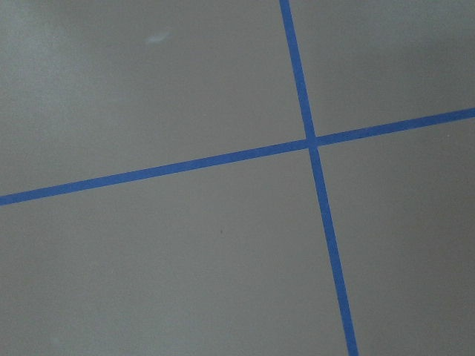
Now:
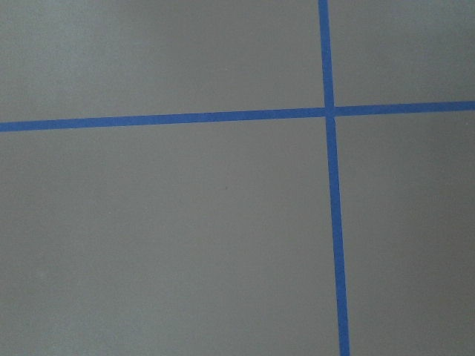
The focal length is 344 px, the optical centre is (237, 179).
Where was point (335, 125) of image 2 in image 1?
[318, 155]
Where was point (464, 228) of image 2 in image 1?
[456, 238]
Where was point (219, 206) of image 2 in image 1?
[217, 250]
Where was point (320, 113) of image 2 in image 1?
[302, 145]
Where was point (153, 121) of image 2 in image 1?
[141, 175]
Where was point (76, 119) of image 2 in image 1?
[66, 184]
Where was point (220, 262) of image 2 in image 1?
[226, 304]
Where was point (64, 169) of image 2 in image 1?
[62, 235]
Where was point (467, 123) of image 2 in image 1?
[446, 135]
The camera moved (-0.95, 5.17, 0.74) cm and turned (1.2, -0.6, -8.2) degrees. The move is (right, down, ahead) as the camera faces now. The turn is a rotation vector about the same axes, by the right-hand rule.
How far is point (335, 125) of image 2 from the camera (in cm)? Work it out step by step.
Same point in image 1: (318, 155)
Lens distortion: small
Without the rotation = (318, 155) rotated by (-1.2, 0.6, 8.2) degrees = (324, 174)
Disparity in y = 174 − 125 = 49 px
Pixels from centre = 174 − 179 = -5 px
Depth = (focal length × move down − pixels from centre × move ahead) / disparity = (344 × 5.17 − (-5) × 0.74) / 49 = (1778.48 − (-3.7)) / 49 = 1782.18 / 49 = 36.4 cm
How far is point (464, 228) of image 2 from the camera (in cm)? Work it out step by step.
Same point in image 1: (456, 238)
Lens distortion: small
Without the rotation = (456, 238) rotated by (-1.2, 0.6, 8.2) degrees = (451, 277)
Disparity in y = 277 − 228 = 49 px
Pixels from centre = 277 − 179 = 98 px
Depth = (focal length × move down − pixels from centre × move ahead) / disparity = (344 × 5.17 − 98 × 0.74) / 49 = (1778.48 − 72.52) / 49 = 1705.96 / 49 = 34.8 cm
